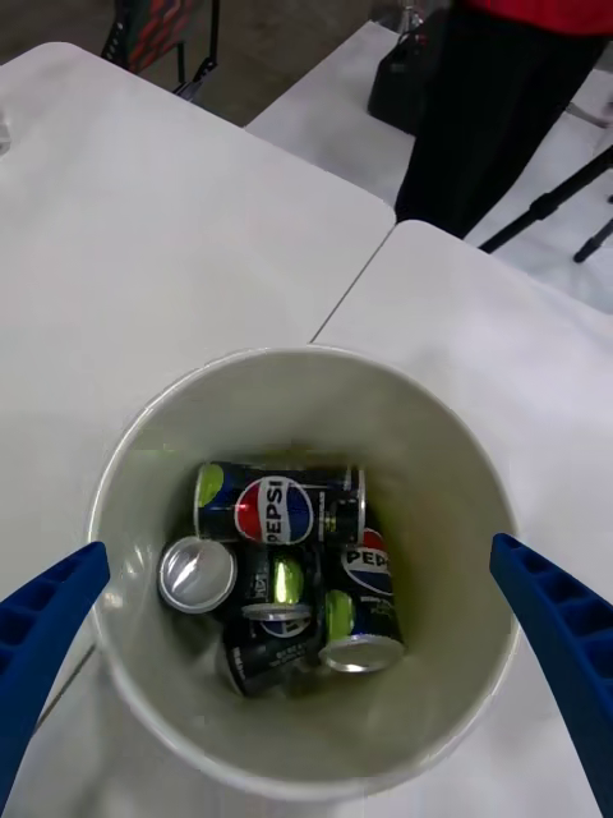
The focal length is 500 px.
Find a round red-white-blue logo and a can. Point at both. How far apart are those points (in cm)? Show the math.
Round red-white-blue logo: pixel (275, 509), depth ≈ 29.2 cm
Can: pixel (224, 501), depth ≈ 29.9 cm
Offset across the image ≈ 3.1 cm
Depth offset = 29.9 - 29.2 = 0.7 cm
Total distance = √(offset across the image² + depth offset²) = √(3.1² + 0.7²) = 3.2 cm
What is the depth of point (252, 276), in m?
0.594
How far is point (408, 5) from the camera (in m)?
2.515
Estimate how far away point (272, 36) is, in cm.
241.0
